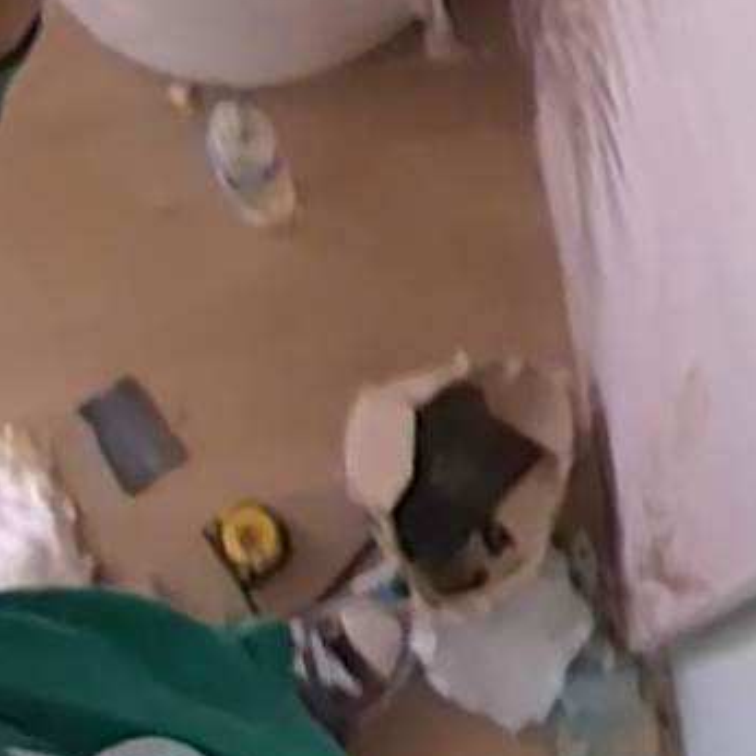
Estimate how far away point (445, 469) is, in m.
1.398
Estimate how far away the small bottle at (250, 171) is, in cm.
152.6
